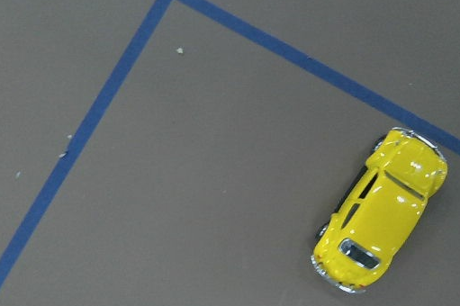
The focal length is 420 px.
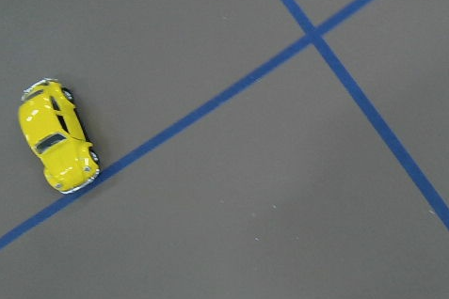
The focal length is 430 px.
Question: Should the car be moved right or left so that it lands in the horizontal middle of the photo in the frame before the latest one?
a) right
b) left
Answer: b)

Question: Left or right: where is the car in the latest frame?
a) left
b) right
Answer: a)

